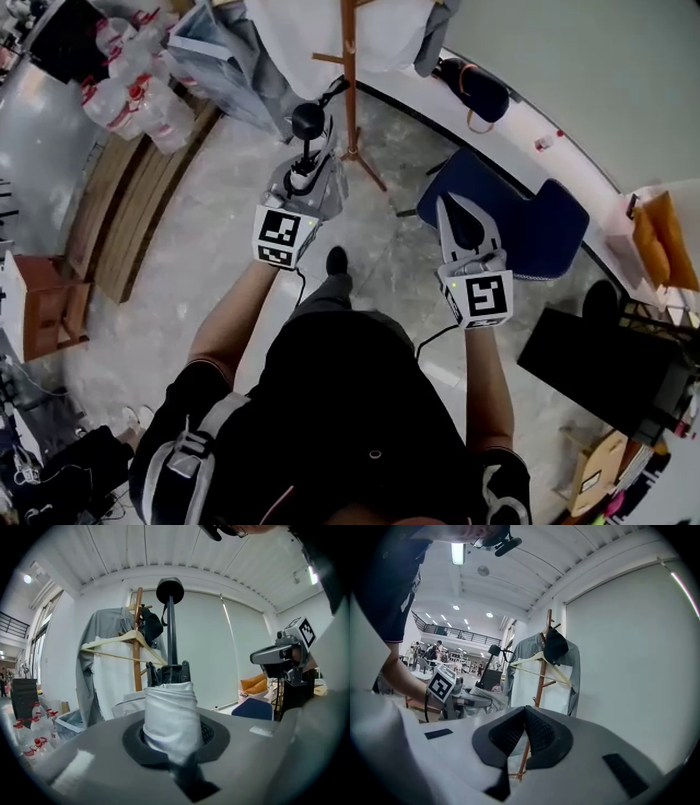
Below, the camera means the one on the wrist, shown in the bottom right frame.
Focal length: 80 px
### Could you estimate how far the spot at pixel (491, 698) is from the camera (inches)? Just the number.
10.0

### Along the viewing direction, how far away is the black cap at pixel (557, 647) (inches)? Just the number.
17.0

### At what distance from the camera does the spot at pixel (516, 709) appear (inches)? Just the number.
3.8

### Given 50 inches, is the spot at pixel (527, 654) nearer the camera than that?
yep

### What's the extra depth of the spot at pixel (542, 693) beyond the spot at pixel (545, 712) (inches)? Just the number.
17.4

### Work out which of the spot at pixel (556, 621) and the spot at pixel (540, 595) is closer to the camera.
spot at pixel (556, 621)

### Distance between the black cap at pixel (557, 647) and the spot at pixel (540, 595) please
Give it in inches. Just the number.
72.9

